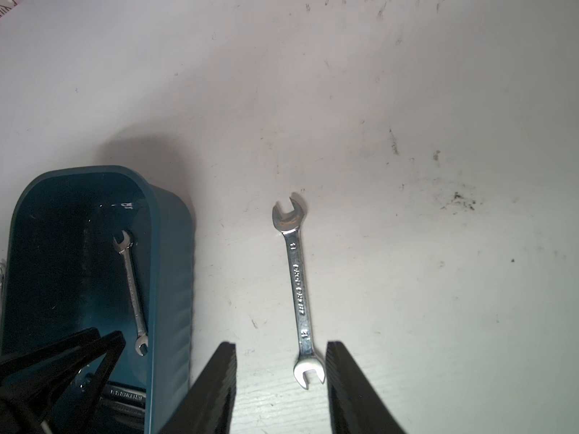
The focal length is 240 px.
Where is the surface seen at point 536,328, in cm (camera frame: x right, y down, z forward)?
(17.3, 7.3, 18.1)

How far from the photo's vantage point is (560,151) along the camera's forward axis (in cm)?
18.6

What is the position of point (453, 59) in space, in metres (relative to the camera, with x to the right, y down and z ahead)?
(0.133, -0.120, 0.205)

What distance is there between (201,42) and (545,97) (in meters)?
0.308

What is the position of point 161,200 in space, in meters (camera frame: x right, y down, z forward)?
(-0.100, -0.012, 0.185)

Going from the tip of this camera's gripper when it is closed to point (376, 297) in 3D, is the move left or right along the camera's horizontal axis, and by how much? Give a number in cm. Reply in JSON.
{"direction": "right", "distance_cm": 7.5}

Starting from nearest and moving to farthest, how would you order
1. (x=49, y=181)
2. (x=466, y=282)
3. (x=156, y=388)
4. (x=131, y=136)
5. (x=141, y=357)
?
1. (x=156, y=388)
2. (x=466, y=282)
3. (x=49, y=181)
4. (x=141, y=357)
5. (x=131, y=136)

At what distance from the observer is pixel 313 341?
211 millimetres

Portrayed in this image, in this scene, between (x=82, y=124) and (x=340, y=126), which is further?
(x=82, y=124)

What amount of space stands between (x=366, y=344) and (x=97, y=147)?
1.142 feet

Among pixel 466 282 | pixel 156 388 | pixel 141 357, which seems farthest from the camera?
pixel 141 357

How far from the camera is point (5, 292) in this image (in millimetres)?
204

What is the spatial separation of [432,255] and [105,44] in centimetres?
41.8

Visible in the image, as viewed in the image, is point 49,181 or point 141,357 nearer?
point 49,181

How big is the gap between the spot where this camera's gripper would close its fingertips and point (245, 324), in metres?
0.140

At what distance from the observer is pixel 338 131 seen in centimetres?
21.9

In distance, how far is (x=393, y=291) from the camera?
20.1 centimetres

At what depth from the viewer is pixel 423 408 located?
0.191 metres

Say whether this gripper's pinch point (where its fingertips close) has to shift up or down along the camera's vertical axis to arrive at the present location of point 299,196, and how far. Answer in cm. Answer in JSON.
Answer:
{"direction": "up", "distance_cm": 6.7}

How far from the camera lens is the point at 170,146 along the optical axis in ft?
0.837

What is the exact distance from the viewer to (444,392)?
0.621 ft

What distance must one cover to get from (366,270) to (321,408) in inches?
4.47

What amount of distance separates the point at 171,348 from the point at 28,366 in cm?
8.5

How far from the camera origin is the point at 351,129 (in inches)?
8.56

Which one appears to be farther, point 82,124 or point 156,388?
point 82,124

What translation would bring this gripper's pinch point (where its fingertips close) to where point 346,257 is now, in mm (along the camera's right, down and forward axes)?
(53, -18, 115)

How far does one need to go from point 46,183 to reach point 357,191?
0.284 metres
